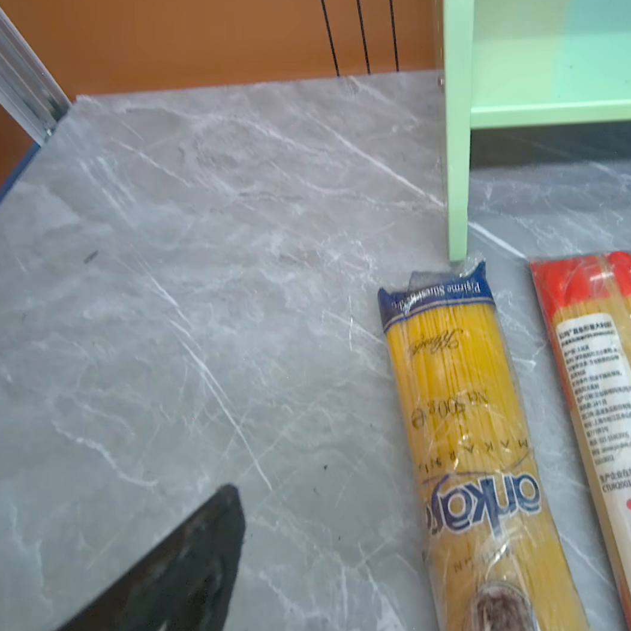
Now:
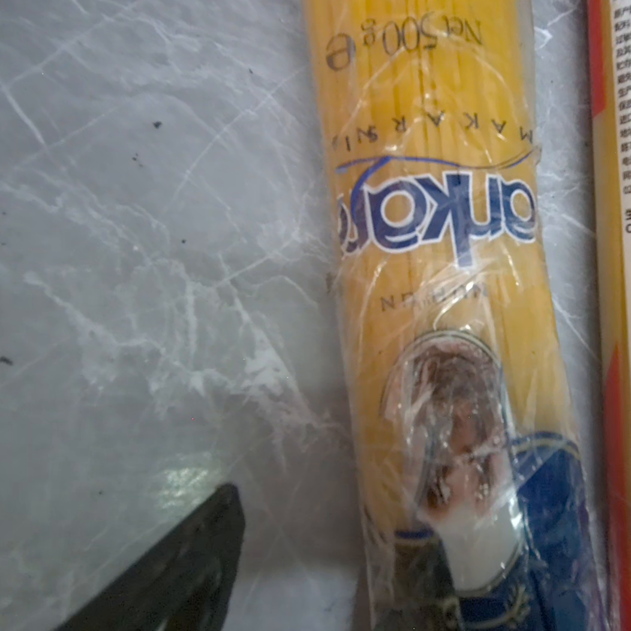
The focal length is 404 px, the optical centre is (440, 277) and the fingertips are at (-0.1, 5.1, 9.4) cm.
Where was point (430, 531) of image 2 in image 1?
out of view
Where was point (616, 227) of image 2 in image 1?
[597, 488]
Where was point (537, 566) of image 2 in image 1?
out of view
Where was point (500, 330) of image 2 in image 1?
[526, 577]
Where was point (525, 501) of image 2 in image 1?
out of view
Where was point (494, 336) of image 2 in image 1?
[523, 582]
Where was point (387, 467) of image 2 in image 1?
out of view
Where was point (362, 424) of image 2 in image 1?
out of view
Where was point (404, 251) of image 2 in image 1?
[463, 531]
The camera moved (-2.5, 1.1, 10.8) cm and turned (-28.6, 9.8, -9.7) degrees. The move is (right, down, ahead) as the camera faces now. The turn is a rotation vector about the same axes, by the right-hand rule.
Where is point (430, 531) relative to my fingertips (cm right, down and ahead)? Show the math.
Same point in image 1: out of view, so can't triangulate
Depth ≈ 9.4 cm
Right of the camera ≈ -0.2 cm
Down from the camera ≈ 5.6 cm
From the fingertips = (right, down, depth) − fingertips = (-0.2, 5.6, 9.4) − (-0.1, 5.1, 9.4) = (-0.1, 0.5, 0.0) cm
Would the fingertips close on that exact spot? yes
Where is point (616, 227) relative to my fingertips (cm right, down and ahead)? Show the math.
Same point in image 1: (597, 488)
Lens distortion: small
Corrected for the turn = (597, 488) rotated by (28.6, -9.8, 9.7) degrees = (491, 280)
Shift in x = 491 − 616 = -125 px
Pixels from centre = 491 − 440 = 51 px
Depth = (focal length × move right − pixels from centre × move ahead) ÷ shift = (404 × (-2.5) − 51 × 10.8) ÷ (-125) = (-1010 − 550.8) ÷ (-125) = -1560.8 ÷ (-125) = 12.5 cm
Right of the camera = (x − centre x) × depth ÷ focal length = (616 − 440) × 12.5 ÷ 404 = 5.4 cm
Down from the camera = (y − centre y) × depth ÷ focal length = (227 − 277) × 12.5 ÷ 404 = -1.5 cm
From the fingertips = (right, down, depth) − fingertips = (5.4, -1.5, 12.5) − (-0.1, 5.1, 9.4) = (5.5, -6.6, 3.1) cm
Would the fingertips close on that exact spot? no
